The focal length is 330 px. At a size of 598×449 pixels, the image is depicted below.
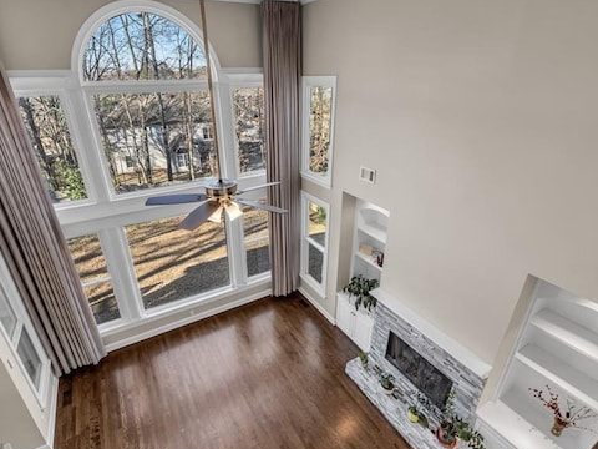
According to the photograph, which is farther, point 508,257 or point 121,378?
point 121,378

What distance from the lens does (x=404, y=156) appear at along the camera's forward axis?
3.71 meters

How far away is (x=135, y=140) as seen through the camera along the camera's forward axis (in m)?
4.37

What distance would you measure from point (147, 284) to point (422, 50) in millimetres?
5035

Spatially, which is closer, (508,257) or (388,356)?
(508,257)

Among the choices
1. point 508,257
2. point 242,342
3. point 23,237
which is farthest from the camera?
point 242,342

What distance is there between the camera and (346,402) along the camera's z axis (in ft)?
14.5

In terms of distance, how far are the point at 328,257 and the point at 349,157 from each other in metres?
1.70

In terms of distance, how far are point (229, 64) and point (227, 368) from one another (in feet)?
14.3

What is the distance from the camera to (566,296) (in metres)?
3.07

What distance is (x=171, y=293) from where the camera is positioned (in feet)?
18.2

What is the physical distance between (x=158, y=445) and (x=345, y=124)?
15.0 feet

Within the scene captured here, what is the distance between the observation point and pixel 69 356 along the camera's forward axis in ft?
14.7

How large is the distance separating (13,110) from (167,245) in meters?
2.76

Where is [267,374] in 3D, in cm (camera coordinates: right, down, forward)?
(-48, 216, 474)

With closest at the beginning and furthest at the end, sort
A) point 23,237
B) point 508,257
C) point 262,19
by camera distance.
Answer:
point 508,257 → point 23,237 → point 262,19

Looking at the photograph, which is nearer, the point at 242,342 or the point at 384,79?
the point at 384,79

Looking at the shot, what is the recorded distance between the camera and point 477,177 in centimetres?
308

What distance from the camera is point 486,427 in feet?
11.6

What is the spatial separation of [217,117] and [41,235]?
2.67 metres

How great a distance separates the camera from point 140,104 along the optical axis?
4217 mm

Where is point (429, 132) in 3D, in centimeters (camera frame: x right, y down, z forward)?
(129, -92, 340)

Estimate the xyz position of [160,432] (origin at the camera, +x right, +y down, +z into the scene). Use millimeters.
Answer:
(-1717, 2542, 3949)
